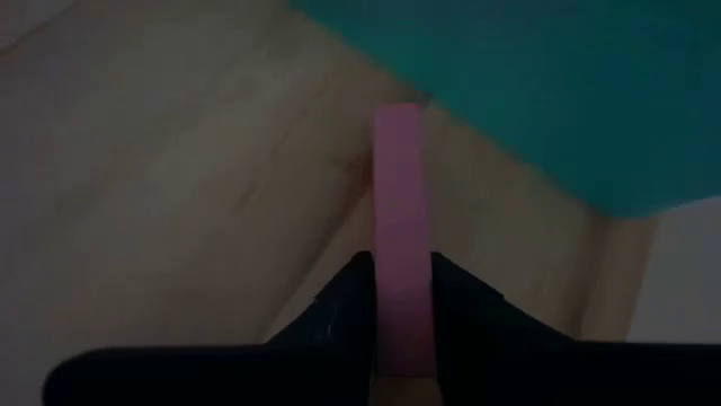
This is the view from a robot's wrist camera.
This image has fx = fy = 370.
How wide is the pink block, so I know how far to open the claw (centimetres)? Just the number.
1.3

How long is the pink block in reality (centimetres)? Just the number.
7.3

